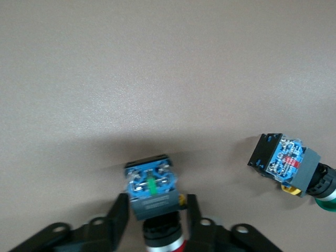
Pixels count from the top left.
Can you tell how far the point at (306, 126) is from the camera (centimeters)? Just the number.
19.0
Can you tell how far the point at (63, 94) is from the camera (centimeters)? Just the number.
15.8
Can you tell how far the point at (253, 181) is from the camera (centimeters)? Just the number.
18.1
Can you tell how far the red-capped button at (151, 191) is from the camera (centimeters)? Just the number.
13.9
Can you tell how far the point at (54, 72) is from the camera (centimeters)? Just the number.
15.7
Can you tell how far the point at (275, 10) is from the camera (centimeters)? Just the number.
18.6
